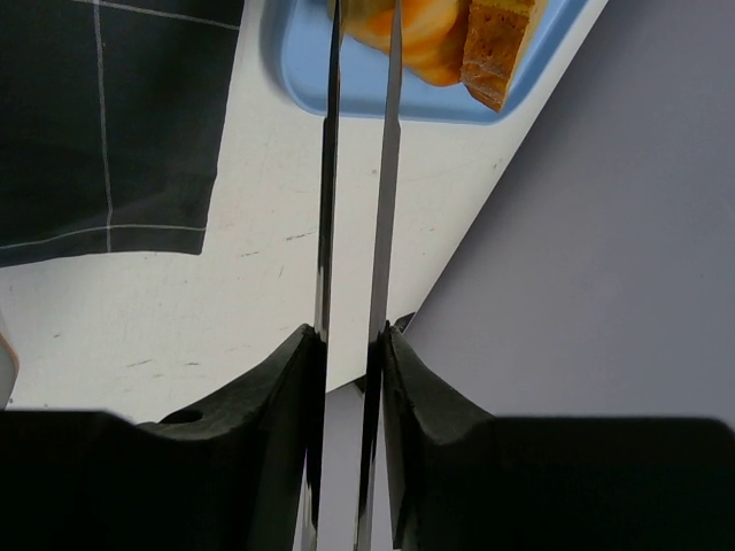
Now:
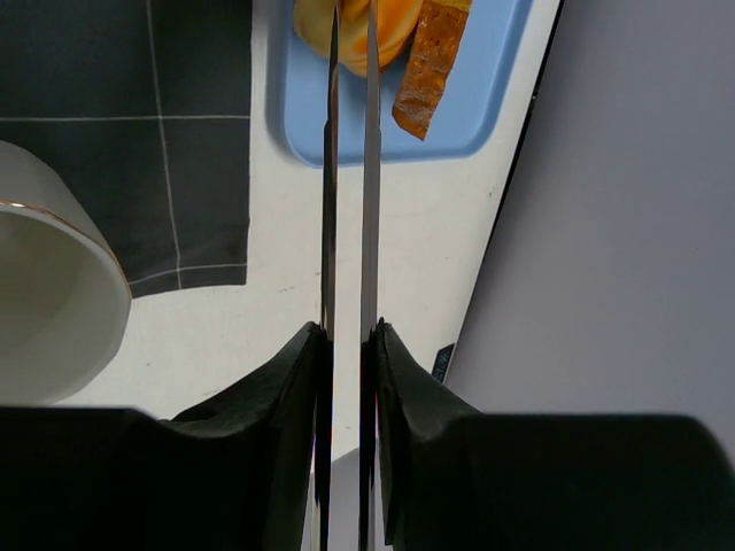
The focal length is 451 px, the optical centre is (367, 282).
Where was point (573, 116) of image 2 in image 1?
[608, 96]
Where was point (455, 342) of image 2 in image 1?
[415, 312]
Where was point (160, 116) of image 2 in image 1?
[96, 1]
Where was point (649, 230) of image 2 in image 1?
[656, 246]
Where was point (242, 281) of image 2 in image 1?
[198, 250]
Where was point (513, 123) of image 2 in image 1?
[543, 90]
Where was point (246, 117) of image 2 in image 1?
[233, 28]
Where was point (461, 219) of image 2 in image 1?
[458, 190]
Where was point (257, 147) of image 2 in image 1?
[242, 74]
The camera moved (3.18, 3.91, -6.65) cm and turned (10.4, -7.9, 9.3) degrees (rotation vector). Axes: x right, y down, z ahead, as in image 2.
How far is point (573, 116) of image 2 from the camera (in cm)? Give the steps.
Match in image 1: (608, 96)
Lens distortion: small
With the camera's turn undone = (608, 96) rotated by (-10.4, 7.9, -9.3) degrees = (646, 134)
Shift in x = 646 - 573 = 73 px
Pixels from centre = 646 - 367 = 279 px
Depth = (focal length * move right - pixels from centre * move ahead) / shift = (451 * 3.18 - 279 * (-6.65)) / 73 = (1434.18 - (-1855.35)) / 73 = 3289.53 / 73 = 45.1 cm
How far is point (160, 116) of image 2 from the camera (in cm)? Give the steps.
Match in image 1: (96, 1)
Lens distortion: small
With the camera's turn undone = (96, 1) rotated by (-10.4, 7.9, -9.3) degrees = (162, 153)
Shift in y = 153 - 116 = 37 px
Pixels from centre = 153 - 282 = -129 px
Depth = (focal length * move down - pixels from centre * move ahead) / shift = (451 * 3.91 - (-129) * (-6.65)) / 37 = (1763.41 - 857.85) / 37 = 905.56 / 37 = 24.5 cm
